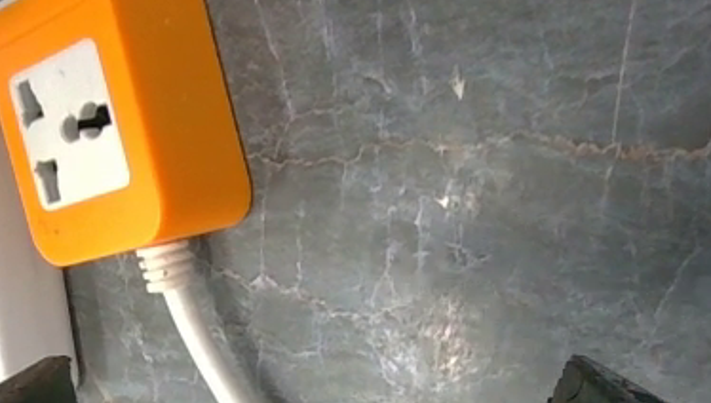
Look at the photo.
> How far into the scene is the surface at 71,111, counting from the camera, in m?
About 0.190 m
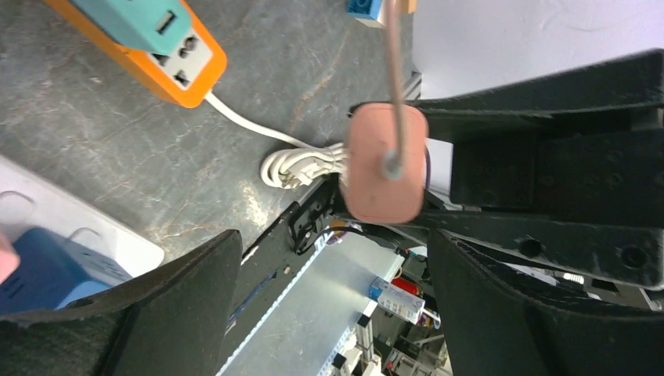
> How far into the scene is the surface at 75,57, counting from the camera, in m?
About 0.191 m
